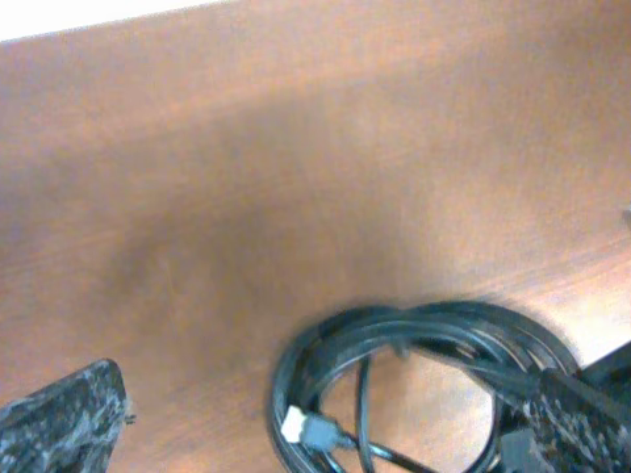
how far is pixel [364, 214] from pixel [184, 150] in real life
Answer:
Approximately 17.7 centimeters.
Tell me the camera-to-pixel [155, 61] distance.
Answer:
It's roughly 43.1 centimeters from the lens.
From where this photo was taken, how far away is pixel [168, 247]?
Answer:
36.9 centimeters or so.
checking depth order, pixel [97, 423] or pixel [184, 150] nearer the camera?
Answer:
Pixel [97, 423], by the look of it.
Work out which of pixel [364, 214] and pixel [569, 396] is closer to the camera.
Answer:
Pixel [569, 396] is in front.
